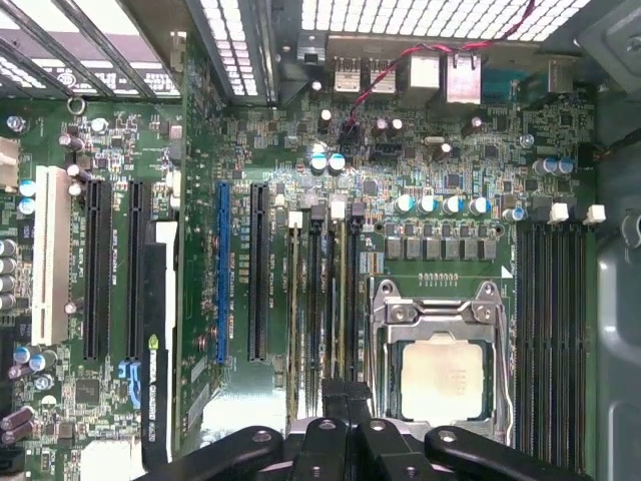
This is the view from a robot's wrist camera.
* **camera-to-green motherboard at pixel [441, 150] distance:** 20.6 centimeters.
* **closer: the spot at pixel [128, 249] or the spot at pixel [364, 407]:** The spot at pixel [364, 407].
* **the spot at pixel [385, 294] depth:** 21.1 centimeters.
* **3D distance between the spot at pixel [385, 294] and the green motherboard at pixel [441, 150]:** 8.0 centimeters.
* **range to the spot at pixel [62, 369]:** 20.1 centimeters.
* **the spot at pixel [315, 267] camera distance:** 20.7 centimeters.
